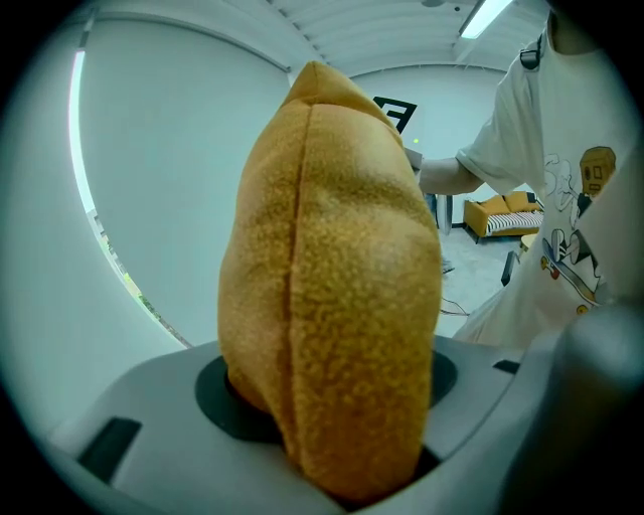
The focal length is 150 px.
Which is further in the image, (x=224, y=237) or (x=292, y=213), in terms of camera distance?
(x=224, y=237)

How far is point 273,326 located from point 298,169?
0.069 meters

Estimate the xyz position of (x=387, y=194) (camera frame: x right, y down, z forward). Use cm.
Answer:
(3.0, -2.8, 6.4)

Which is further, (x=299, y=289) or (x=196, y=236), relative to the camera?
(x=196, y=236)

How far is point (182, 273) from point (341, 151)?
0.715 m

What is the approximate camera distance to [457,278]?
63.04 inches

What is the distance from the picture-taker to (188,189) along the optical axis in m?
0.495

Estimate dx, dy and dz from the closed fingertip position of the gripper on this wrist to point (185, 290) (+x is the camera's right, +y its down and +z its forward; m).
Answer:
(-0.561, 0.088, 0.377)

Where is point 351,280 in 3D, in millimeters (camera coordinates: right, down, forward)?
(11, 9, 54)

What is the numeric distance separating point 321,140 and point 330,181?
26mm

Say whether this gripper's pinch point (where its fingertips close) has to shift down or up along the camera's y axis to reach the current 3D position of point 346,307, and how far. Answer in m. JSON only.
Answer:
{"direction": "up", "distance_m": 0.035}

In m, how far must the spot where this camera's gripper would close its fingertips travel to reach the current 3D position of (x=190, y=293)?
0.685

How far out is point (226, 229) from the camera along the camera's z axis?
2.222 ft

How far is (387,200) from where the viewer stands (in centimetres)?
6.4

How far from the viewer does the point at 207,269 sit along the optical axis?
1.910ft

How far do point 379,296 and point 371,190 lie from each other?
4.5 centimetres

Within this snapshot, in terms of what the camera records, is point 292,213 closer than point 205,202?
Yes

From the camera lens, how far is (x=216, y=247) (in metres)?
0.628

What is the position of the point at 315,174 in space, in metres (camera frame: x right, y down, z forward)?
(-0.003, -0.037, 0.064)

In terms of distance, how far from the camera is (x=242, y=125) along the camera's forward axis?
2.298ft

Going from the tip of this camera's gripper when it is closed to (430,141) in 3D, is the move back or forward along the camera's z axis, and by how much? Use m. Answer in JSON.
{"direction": "forward", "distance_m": 1.878}

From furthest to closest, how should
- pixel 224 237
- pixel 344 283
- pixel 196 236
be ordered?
pixel 224 237, pixel 196 236, pixel 344 283

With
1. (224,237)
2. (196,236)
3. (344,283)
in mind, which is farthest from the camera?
(224,237)

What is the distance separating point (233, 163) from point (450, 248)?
9.270 ft

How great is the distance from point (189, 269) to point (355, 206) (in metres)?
0.721

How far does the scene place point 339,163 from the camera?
64 mm

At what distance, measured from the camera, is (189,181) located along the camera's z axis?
0.495 m
